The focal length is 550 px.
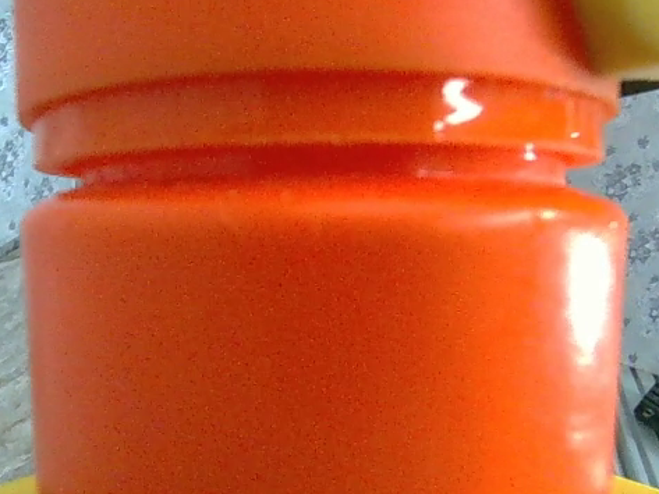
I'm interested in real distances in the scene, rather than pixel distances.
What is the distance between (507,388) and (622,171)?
65.5 centimetres

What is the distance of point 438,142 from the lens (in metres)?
0.05

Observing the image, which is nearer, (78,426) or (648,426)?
(78,426)

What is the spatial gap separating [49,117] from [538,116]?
0.149 ft

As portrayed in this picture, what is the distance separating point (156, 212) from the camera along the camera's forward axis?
0.04 meters

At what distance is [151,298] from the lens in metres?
0.04

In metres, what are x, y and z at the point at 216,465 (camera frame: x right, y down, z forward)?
(-0.009, 0.018, 0.045)

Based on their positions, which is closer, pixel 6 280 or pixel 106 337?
pixel 106 337

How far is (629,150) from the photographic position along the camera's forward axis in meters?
0.60

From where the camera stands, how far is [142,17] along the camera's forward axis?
4.4 cm

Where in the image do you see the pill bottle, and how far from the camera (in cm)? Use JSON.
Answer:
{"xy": [323, 391], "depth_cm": 4.3}

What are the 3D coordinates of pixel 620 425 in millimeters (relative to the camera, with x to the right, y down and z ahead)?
(328, 201, 611)

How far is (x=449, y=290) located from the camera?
43mm

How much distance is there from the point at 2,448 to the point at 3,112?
36.5cm

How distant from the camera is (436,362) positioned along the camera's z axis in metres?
0.04

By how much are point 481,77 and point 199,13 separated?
0.89 inches

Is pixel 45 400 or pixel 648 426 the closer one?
pixel 45 400

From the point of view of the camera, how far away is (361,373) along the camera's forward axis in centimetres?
4.3
